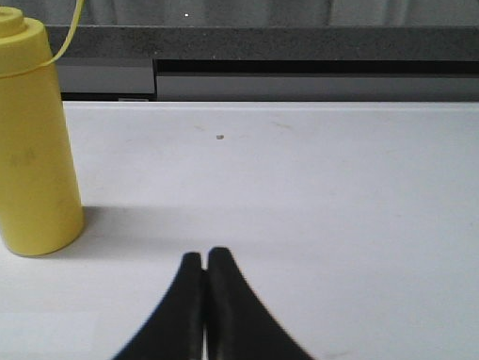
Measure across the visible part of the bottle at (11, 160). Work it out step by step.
Physical span ≈ 17.3 cm
Endpoints: (10, 249), (14, 7)
Apparent span = √((14 - 10)² + (249 - 7)²) = 242 px
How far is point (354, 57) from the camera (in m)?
0.534
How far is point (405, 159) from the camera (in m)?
0.462
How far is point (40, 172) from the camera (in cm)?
31.4
